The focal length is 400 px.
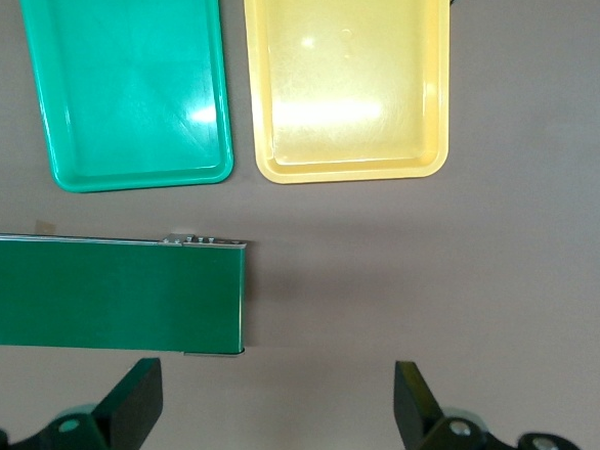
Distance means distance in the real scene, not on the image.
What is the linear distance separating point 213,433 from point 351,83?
0.587 m

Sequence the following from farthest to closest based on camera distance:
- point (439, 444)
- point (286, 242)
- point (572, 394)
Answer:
point (572, 394)
point (286, 242)
point (439, 444)

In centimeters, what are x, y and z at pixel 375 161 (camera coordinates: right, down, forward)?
(10.8, -9.2, 56.8)

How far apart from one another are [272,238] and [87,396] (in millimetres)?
396

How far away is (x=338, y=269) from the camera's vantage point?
0.596m

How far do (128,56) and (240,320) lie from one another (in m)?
0.395

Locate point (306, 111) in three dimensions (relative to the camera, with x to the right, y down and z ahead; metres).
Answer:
(0.009, -0.159, 0.557)

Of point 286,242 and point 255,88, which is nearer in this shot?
point 255,88

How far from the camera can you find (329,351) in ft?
2.033

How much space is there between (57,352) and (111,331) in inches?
6.14

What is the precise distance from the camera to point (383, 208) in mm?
580

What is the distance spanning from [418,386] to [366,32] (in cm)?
52.1

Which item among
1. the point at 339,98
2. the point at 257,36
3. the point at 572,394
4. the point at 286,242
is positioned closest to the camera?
the point at 257,36

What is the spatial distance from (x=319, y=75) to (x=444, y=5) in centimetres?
18.2

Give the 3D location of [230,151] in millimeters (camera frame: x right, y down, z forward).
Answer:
(-95, -101, 550)

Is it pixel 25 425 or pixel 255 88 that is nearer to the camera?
pixel 255 88

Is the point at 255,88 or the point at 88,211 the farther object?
the point at 88,211

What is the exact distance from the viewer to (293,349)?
619 millimetres

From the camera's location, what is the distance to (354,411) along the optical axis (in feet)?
2.091

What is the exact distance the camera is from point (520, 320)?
0.609m

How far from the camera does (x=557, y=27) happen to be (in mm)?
536

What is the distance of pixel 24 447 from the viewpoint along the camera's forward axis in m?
0.106

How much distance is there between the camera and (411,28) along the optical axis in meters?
0.536
